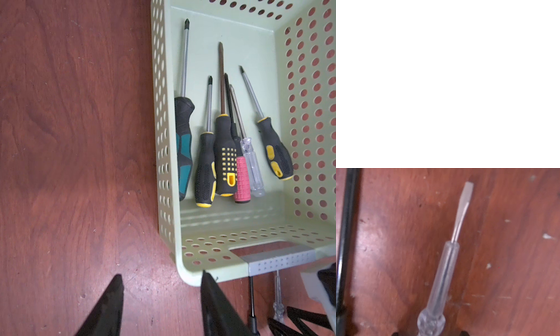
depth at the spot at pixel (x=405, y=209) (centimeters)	7.3
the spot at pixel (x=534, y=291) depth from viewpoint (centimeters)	9.5
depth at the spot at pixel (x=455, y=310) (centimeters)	9.5
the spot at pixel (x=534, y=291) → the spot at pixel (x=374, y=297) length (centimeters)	8.1
